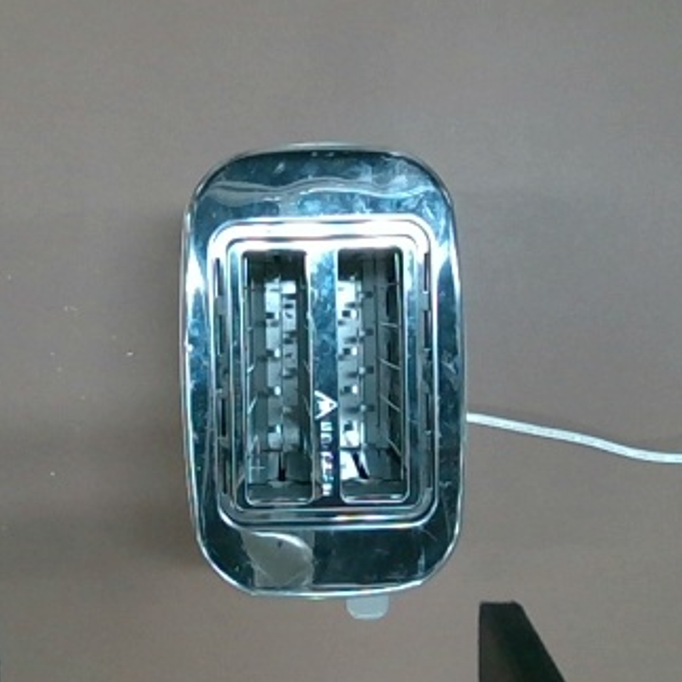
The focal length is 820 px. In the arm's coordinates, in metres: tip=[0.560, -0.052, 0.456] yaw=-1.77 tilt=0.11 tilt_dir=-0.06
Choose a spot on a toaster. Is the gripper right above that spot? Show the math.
Toaster: at (324, 372)
Going straight down, the gripper lands at: (278, 417)
Offset right in the picture ≈ 0.027 m
Offset up in the picture ≈ 0.029 m
Picture right, in the arm's axes = (cos(yaw), sin(yaw)) = (cos(-1.77), sin(-1.77)) = (-0.198, -0.980)
Picture up, in the arm's axes = (-sin(yaw), cos(yaw)) = (0.980, -0.198)
Move = offset right · picture right + offset up · picture up = 0.027 · (-0.198, -0.980) + 0.029 · (0.980, -0.198) = (0.023, -0.032) m
Target = tip + move = (0.560, -0.052) + (0.023, -0.032) = (0.583, -0.084) m
Length of the move = √(0.023² + (-0.032)²) = 0.039 m
Lined up (within 0.02 m)? 0.039 ≥ 0.02, so no
